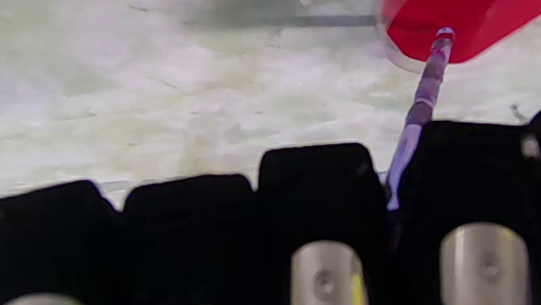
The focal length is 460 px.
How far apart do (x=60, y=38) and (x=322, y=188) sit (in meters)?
0.119

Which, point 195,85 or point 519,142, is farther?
point 195,85

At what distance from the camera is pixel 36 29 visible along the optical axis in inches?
6.15

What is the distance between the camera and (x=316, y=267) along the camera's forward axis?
0.080 m

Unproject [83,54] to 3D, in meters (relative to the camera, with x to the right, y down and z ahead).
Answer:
(-0.068, -0.036, 0.174)

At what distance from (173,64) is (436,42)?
10.6 cm

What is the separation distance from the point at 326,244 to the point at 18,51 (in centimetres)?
13.9

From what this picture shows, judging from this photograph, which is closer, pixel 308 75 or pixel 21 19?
pixel 21 19

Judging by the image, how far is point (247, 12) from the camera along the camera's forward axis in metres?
0.162

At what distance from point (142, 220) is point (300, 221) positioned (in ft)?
0.099

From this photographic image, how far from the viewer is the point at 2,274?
8.0 centimetres

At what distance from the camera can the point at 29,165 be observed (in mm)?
270

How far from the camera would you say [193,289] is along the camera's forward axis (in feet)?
0.260

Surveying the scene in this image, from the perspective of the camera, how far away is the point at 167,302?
0.259ft

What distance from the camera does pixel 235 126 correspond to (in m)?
0.260

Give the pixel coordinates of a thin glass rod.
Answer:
[419,107]

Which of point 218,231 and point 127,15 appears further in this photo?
point 127,15

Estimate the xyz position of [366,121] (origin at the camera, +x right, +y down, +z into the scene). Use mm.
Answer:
(61, -19, 281)
